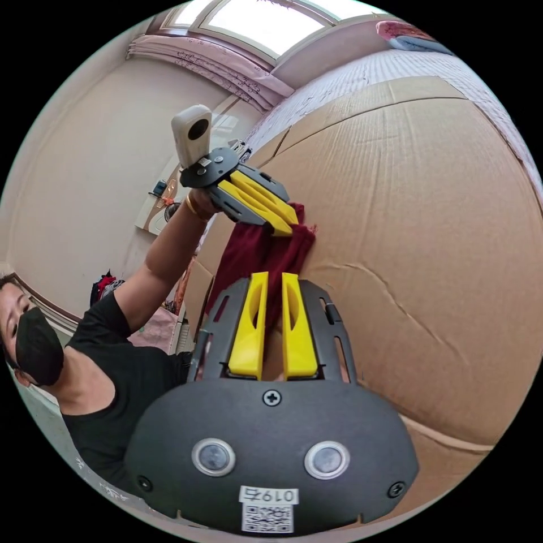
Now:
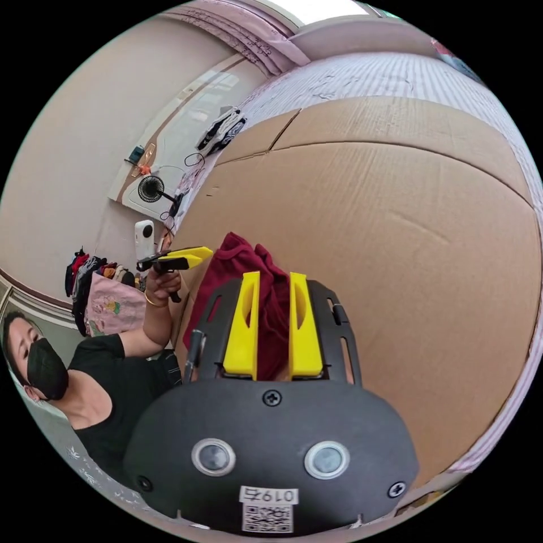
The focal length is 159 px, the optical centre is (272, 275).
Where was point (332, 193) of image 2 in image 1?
[317, 155]
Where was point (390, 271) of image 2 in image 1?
[365, 166]
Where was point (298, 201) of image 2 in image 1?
[296, 170]
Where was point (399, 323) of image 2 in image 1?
[385, 184]
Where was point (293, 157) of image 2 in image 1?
[290, 152]
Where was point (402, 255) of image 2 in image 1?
[369, 156]
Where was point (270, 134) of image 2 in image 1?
[271, 149]
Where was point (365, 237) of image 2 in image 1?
[343, 162]
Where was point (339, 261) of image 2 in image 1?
[329, 180]
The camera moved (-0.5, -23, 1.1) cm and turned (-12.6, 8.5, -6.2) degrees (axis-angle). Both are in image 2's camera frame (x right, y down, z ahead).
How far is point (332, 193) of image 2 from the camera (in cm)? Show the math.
Same point in image 1: (317, 155)
Lens distortion: too large to triangulate
Depth ≈ 29.3 cm
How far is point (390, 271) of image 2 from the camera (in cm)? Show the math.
Same point in image 1: (365, 166)
Lens distortion: too large to triangulate
Depth ≈ 19.5 cm
